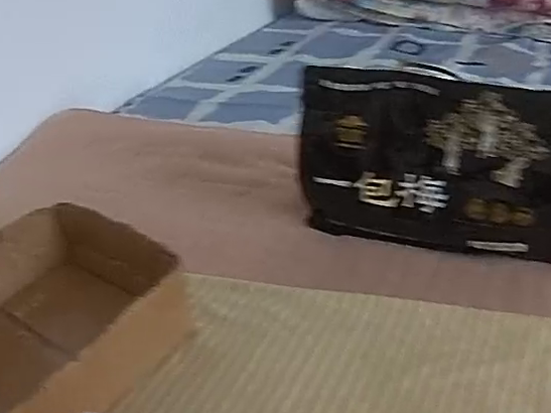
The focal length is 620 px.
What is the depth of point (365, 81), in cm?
49.7
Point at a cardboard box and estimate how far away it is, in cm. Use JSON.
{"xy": [63, 309], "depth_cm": 45.2}
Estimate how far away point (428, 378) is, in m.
0.406
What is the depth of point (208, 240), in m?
0.552
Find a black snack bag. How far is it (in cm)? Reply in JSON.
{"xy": [405, 155], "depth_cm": 51.2}
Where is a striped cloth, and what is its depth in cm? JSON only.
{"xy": [293, 387], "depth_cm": 40.2}
